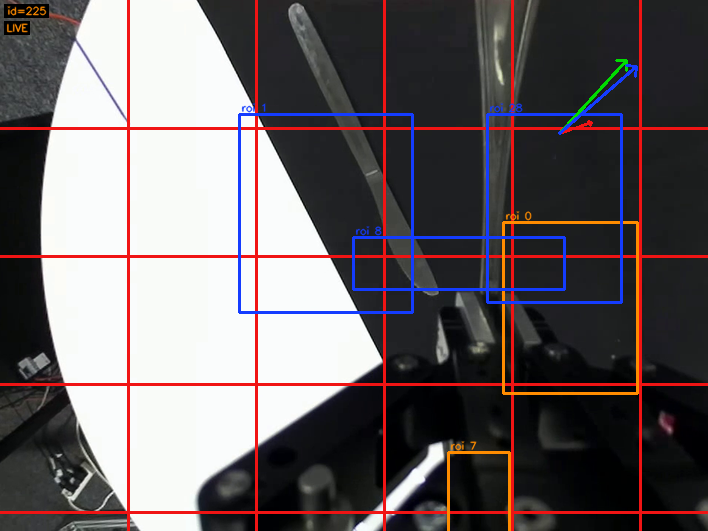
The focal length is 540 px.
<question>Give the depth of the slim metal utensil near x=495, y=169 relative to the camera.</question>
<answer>The distance from the camera to the slim metal utensil near x=495, y=169 is 164 mm.</answer>
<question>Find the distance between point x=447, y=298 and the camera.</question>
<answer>The z-distance from the camera to point x=447, y=298 is 387 mm.</answer>
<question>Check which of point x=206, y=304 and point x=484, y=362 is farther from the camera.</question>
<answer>Seen from the camera, of point x=206, y=304 and point x=484, y=362 the further one is point x=206, y=304.</answer>
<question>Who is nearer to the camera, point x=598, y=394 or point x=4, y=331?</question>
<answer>Of point x=4, y=331 and point x=598, y=394, the one nearer the lens is point x=598, y=394.</answer>
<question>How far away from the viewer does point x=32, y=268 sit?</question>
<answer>Along the camera's viewing axis, point x=32, y=268 is 1091 mm out.</answer>
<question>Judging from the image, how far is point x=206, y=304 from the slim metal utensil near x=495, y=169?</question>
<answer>The 3D distance between point x=206, y=304 and the slim metal utensil near x=495, y=169 comes to 352 mm.</answer>
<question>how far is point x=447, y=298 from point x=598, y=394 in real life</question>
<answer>A straight line from point x=598, y=394 to point x=447, y=298 would be 287 mm long.</answer>
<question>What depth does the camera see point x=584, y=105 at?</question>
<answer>The depth of point x=584, y=105 is 301 mm.</answer>
